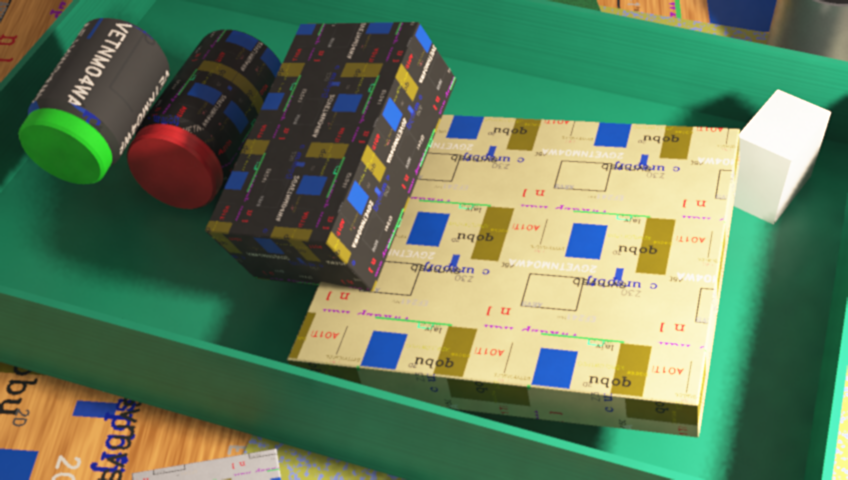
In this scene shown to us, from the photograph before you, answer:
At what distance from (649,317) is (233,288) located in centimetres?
29.1

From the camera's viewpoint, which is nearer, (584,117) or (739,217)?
(739,217)

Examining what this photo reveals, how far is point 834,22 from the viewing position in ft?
3.208

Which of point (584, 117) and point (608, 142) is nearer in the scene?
point (608, 142)

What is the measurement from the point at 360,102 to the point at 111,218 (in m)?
0.228

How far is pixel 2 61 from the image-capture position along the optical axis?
1.063 meters

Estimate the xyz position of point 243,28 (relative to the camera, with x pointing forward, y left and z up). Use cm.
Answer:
(109.1, 15.2, 17.8)

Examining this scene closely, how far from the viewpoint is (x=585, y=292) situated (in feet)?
2.582

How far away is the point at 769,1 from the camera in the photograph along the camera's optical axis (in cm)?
113.2

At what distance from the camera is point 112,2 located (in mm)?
1044

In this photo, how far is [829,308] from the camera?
2.892 ft

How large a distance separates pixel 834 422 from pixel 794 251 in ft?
0.706

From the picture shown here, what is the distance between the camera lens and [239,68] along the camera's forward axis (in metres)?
0.942

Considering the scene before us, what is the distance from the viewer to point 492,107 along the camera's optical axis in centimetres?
102.3

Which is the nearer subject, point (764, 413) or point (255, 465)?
point (255, 465)

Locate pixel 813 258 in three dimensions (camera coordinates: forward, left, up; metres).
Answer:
(0.914, -0.274, -0.013)

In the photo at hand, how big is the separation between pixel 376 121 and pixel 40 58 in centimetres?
30.3
